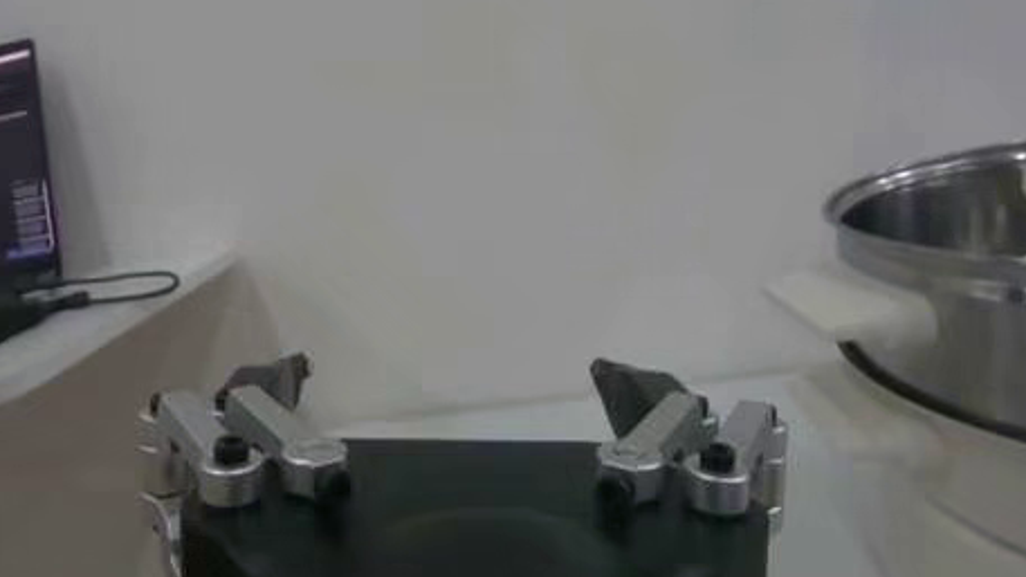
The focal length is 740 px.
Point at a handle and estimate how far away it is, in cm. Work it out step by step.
Pixel: (854, 308)
Endpoints: (776, 280), (932, 338)
Apparent span = √((932 - 776)² + (338 - 280)²) = 166 px
Actual span ≈ 7.8 cm
Distance from the camera = focal length · actual span / apparent span = 740 · 7.8 / 166 = 34.8 cm
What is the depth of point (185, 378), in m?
0.818
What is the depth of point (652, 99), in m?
0.695
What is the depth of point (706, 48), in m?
0.681
